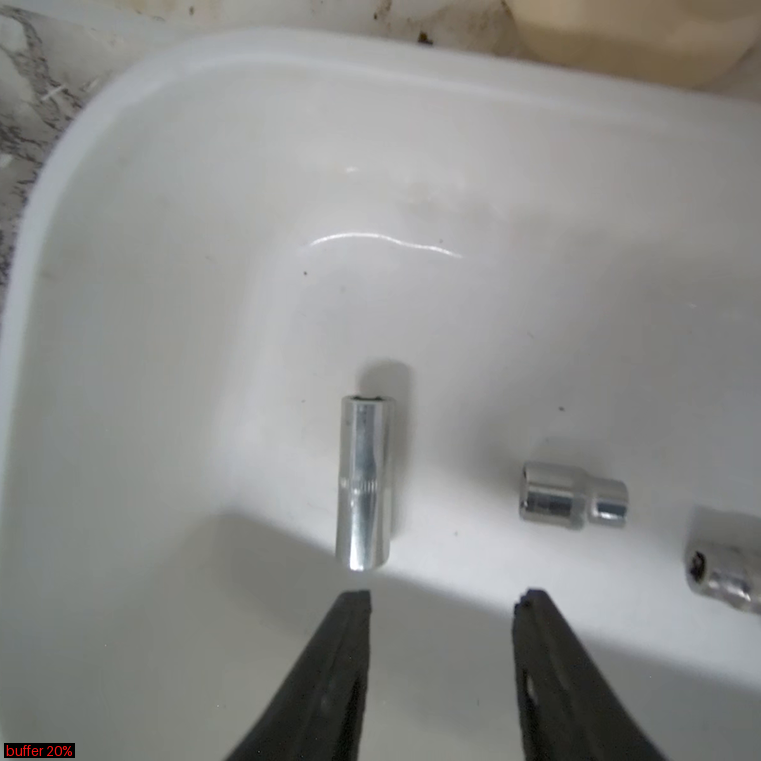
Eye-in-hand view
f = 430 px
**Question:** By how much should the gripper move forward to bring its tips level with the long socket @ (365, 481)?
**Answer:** 4.6 cm.

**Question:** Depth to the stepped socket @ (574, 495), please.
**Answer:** 12.0 cm.

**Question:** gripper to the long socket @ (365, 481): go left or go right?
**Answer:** Left.

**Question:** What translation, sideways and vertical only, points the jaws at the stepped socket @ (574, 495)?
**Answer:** Right 4.0 cm; up 0.7 cm.

